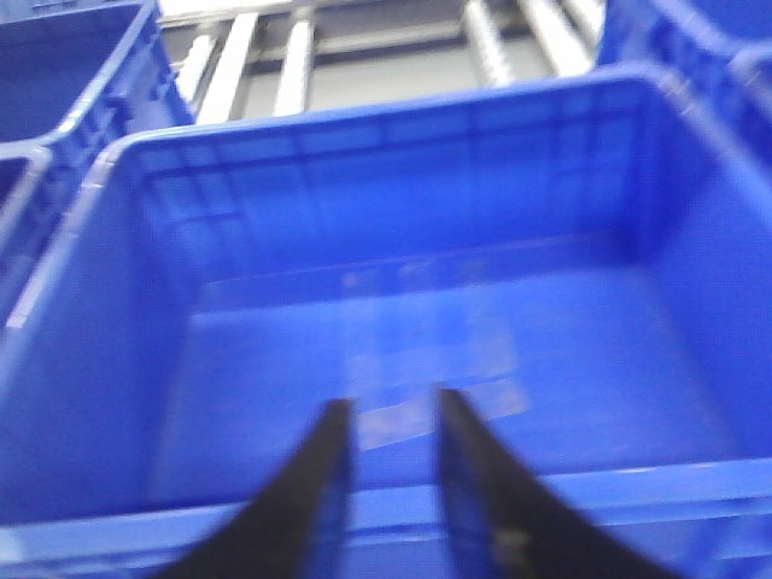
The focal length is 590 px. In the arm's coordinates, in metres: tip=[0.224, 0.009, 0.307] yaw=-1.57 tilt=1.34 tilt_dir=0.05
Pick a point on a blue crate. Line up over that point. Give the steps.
Blue crate: pixel (524, 247)
Going straight down, the gripper lands at: (417, 499)
Gap right in the picture: about 0.078 m
Gap up in the picture: about 0.370 m
Picture right, in the arm's axes = (cos(yaw), sin(yaw)) = (cos(-1.57), sin(-1.57)) = (0.001, -1.000)
Picture up, in the arm's axes = (-sin(yaw), cos(yaw)) = (1.000, 0.001)
Move = gap right * picture right + gap up * picture up = 0.078 * (0.001, -1.000) + 0.370 * (1.000, 0.001) = (0.370, -0.078) m
New position = tip + move = (0.224, 0.009) + (0.370, -0.078) = (0.594, -0.069) m
Length of the move = sqrt(0.370^2 + (-0.078)^2) = 0.378 m
Lined up already (within 0.02 m)? 0.378 >= 0.02, so no
